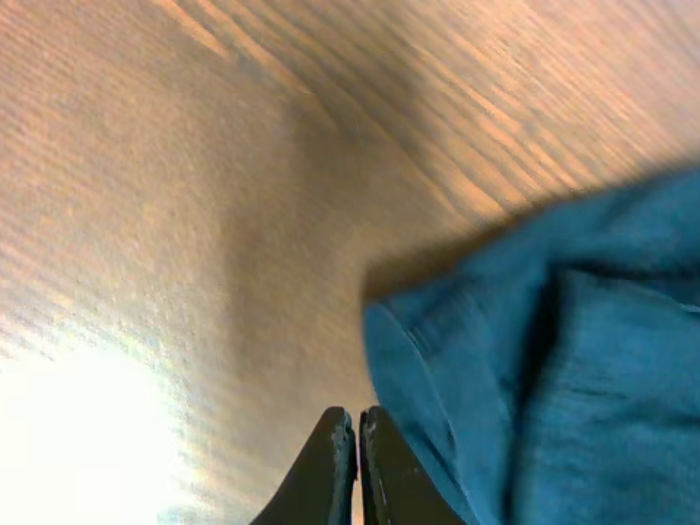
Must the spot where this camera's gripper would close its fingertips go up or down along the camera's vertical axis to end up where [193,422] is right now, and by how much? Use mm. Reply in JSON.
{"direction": "down", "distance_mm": 37}

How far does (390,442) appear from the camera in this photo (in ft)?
0.245

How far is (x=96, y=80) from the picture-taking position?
208 mm

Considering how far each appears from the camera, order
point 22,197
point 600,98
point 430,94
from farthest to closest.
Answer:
point 600,98 → point 430,94 → point 22,197

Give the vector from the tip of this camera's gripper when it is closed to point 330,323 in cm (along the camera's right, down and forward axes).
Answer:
(-1.0, -0.4, 13.8)

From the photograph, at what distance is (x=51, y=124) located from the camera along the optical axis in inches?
7.93

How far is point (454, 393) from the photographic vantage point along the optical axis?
226mm

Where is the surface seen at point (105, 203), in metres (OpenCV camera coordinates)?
(-0.106, -0.026, 0.206)

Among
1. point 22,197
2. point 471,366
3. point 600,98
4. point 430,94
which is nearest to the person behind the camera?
point 22,197

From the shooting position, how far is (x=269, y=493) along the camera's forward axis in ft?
0.717

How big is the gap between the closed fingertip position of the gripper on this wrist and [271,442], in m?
0.140

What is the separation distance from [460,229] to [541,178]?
0.065m

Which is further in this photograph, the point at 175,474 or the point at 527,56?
the point at 527,56

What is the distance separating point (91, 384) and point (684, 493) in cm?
31.0

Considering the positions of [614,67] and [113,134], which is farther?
[614,67]

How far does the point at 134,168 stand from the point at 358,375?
142mm

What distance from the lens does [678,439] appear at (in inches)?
10.26

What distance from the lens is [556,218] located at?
259mm

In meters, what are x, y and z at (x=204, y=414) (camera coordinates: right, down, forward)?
(-0.065, 0.068, 0.212)

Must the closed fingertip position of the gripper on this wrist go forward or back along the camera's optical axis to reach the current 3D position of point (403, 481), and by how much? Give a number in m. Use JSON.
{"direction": "back", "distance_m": 0.032}

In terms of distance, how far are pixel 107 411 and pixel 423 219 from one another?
6.85 inches

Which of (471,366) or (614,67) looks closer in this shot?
(471,366)

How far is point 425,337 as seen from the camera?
22.3cm

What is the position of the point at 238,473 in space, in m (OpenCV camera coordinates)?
(-0.051, 0.096, 0.215)

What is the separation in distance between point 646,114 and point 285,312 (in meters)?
0.272

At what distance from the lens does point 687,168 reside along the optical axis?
31.8cm

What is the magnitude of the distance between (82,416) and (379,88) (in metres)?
0.208
